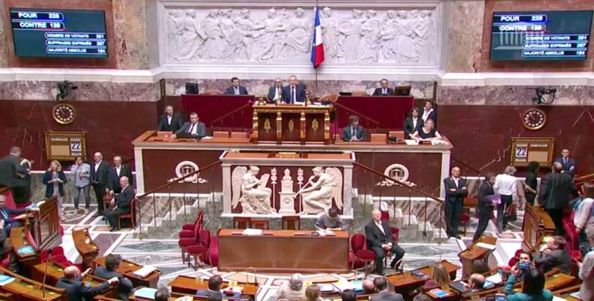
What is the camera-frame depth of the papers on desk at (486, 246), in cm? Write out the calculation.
Edge pixels: (475, 243), (495, 248)
Physical span parallel to the image plane ≈ 33.3 cm
Span in the image = √((495 − 475)² + (248 − 243)²) = 21 px
Focal length ≈ 660 px
Depth = focal length × physical span ÷ span in the image = 660 × 33.3 ÷ 21 = 1046.6 cm
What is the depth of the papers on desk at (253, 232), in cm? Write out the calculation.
Edge pixels: (242, 231), (262, 232)
Physical span parallel to the image plane ≈ 34.3 cm
Span in the image = √((262 − 242)² + (232 − 231)²) = 20 px
Depth = focal length × physical span ÷ span in the image = 660 × 34.3 ÷ 20 = 1131.9 cm
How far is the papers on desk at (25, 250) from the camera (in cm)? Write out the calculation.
Edge pixels: (17, 251), (34, 249)
Physical span parallel to the image plane ≈ 26.1 cm
Span in the image = √((34 − 17)² + (251 − 249)²) = 17 px
Depth = focal length × physical span ÷ span in the image = 660 × 26.1 ÷ 17 = 1013.3 cm
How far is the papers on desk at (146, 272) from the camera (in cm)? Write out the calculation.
Edge pixels: (132, 273), (156, 268)
Physical span parallel to the image plane ≈ 36.9 cm
Span in the image = √((156 − 132)² + (273 − 268)²) = 25 px
Depth = focal length × physical span ÷ span in the image = 660 × 36.9 ÷ 25 = 974.2 cm
